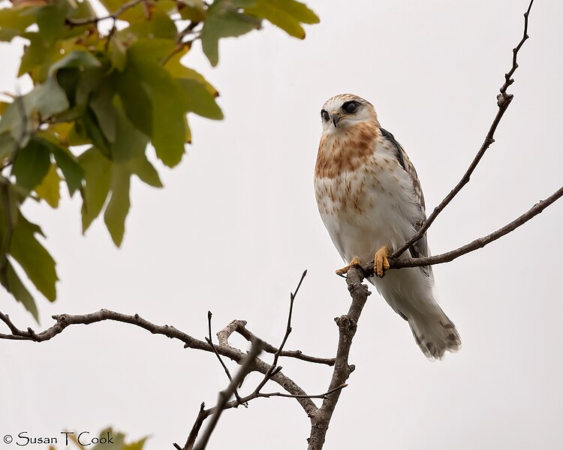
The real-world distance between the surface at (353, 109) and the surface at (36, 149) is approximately 0.83 m.
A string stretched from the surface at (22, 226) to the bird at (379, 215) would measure 0.70 m.
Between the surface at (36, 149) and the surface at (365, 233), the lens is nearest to the surface at (36, 149).
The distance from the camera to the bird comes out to 1.25 m.
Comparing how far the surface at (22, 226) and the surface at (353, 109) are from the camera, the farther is the surface at (353, 109).
